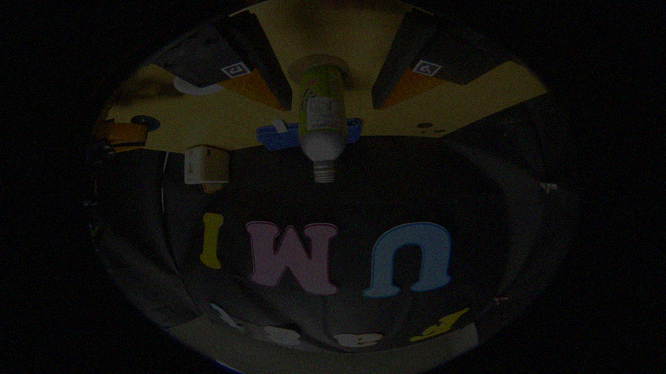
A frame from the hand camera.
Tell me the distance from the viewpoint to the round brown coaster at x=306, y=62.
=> Around 19.1 centimeters
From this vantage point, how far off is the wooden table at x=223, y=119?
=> Around 33.9 centimeters
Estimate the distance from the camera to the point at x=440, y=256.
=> Around 41.3 centimeters
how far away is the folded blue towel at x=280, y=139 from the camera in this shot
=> Around 52.1 centimeters
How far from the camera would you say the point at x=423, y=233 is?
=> Around 43.4 centimeters
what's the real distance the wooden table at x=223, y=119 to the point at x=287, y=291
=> Around 69.2 centimeters
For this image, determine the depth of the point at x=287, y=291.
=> Around 49.3 centimeters
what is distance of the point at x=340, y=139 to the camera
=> Around 19.7 centimeters
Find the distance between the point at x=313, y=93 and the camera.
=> Around 19.4 centimeters
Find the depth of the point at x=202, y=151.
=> Around 53.2 centimeters
